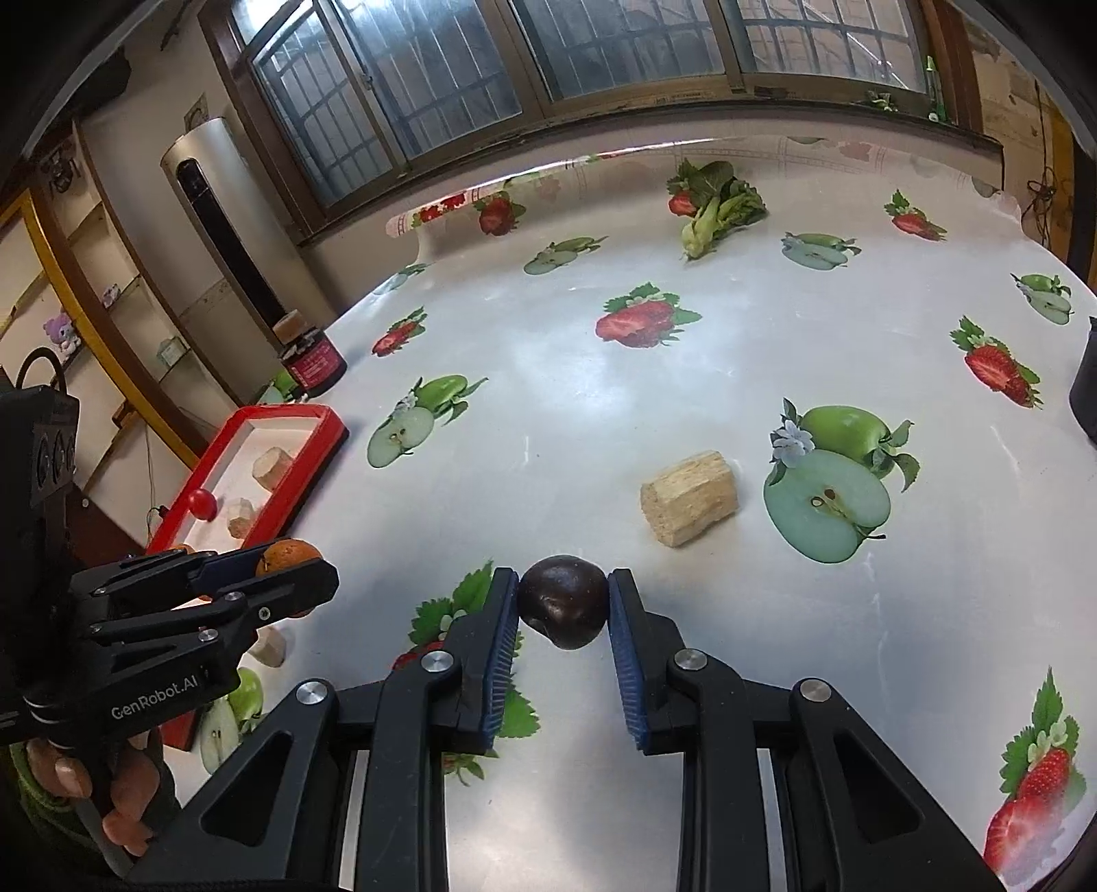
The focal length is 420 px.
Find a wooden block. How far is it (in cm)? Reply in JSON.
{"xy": [691, 496], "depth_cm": 15.4}
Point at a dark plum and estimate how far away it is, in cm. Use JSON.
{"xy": [564, 601], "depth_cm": 11.3}
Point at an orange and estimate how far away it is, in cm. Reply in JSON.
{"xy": [288, 553], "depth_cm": 15.6}
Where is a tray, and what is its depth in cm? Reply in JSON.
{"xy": [312, 450], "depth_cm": 27.5}
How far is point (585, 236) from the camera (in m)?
0.43
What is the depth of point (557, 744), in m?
0.13
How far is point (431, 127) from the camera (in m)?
1.21
